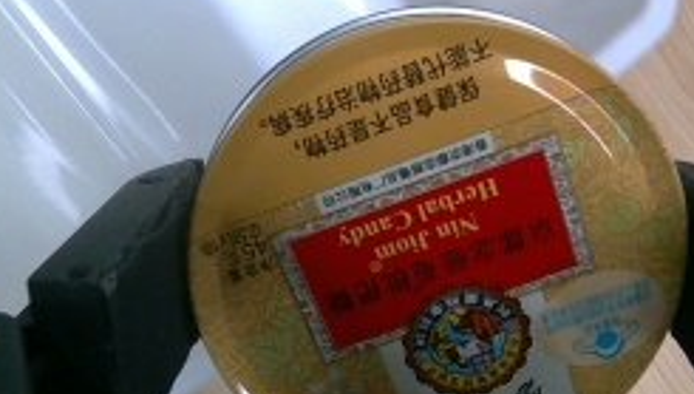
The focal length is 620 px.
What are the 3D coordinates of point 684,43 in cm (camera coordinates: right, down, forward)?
(15.0, -6.8, 26.3)

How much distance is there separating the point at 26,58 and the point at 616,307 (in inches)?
9.46

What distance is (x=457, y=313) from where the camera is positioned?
7.4 centimetres

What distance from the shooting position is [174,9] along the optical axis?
0.244 m

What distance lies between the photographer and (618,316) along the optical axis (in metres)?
0.075

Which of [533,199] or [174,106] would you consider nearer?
[533,199]

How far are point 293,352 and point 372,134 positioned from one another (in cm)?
2.9

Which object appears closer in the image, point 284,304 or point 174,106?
point 284,304

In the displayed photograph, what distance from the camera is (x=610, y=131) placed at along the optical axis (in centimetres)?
6.8

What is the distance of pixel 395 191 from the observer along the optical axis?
0.070m

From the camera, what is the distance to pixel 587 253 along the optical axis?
0.072 meters

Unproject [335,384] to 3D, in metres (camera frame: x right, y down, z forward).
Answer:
(-0.001, 0.023, 0.077)

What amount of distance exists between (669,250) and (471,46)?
3.5cm

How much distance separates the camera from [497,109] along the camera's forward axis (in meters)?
0.067

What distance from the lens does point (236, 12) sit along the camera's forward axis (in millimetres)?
246

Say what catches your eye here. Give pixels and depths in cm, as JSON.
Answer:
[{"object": "round gold candy tin", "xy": [437, 250], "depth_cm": 7.2}, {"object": "white plastic tub", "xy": [60, 7], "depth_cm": 24.0}]
